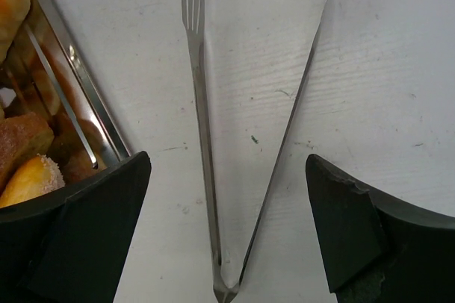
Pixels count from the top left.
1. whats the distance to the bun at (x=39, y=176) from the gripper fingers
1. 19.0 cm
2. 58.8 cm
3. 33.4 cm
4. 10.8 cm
1
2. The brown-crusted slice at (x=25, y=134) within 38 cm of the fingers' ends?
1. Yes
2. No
1
